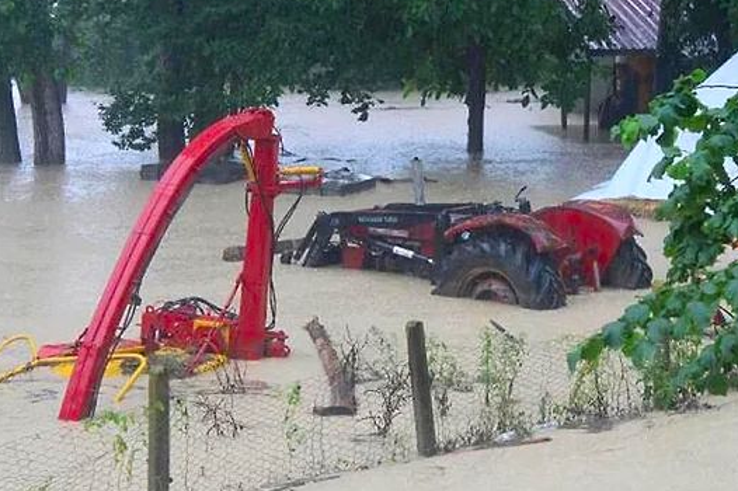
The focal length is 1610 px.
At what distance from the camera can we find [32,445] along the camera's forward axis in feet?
34.6

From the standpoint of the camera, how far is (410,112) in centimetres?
4488

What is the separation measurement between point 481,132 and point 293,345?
1784cm

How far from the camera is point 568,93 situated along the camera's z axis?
92.4 ft

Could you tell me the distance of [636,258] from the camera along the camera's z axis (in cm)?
1683

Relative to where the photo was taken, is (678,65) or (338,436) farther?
(678,65)

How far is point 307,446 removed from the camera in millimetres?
10052

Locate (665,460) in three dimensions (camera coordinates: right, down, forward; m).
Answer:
(1.60, 1.16, 8.66)

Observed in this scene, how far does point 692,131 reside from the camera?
16.9ft

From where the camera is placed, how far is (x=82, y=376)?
11.6m

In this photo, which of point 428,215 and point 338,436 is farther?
point 428,215

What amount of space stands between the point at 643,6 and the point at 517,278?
2223cm

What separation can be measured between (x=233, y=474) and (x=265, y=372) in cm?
380

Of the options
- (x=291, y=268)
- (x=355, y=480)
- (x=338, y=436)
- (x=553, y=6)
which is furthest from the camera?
(x=553, y=6)

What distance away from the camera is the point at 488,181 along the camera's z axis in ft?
90.0

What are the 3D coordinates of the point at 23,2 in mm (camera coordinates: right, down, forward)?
(-5887, -4144, 27468)

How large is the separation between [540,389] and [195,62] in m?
17.8

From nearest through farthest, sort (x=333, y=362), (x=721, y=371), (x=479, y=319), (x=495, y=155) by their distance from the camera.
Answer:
1. (x=721, y=371)
2. (x=333, y=362)
3. (x=479, y=319)
4. (x=495, y=155)

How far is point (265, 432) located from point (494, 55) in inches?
766

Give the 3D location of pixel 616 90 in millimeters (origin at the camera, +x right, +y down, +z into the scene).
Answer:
(5819, -3643, 37912)

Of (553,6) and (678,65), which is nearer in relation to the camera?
(553,6)

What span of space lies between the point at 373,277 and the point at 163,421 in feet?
32.3

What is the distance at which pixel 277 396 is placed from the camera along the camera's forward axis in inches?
470
